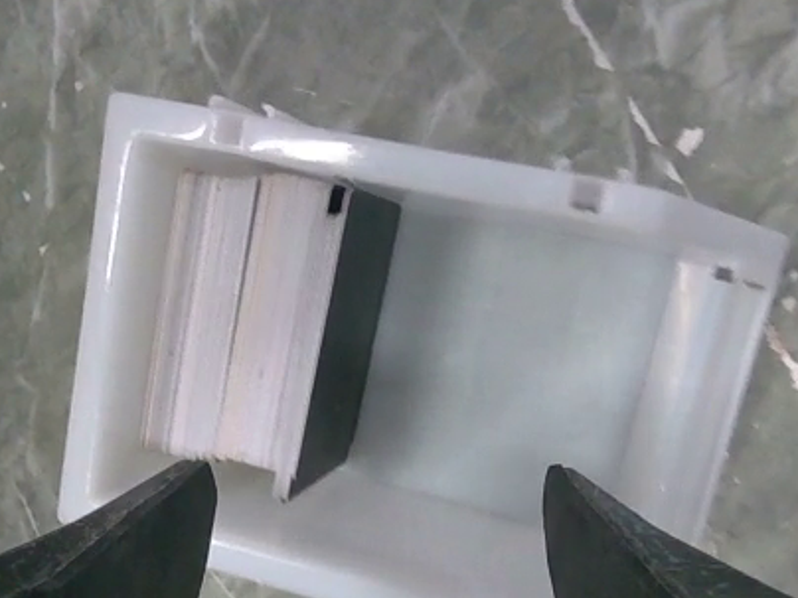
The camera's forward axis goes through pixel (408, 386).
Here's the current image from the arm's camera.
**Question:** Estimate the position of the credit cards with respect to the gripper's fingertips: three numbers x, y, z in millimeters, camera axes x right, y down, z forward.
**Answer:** -43, -31, 73

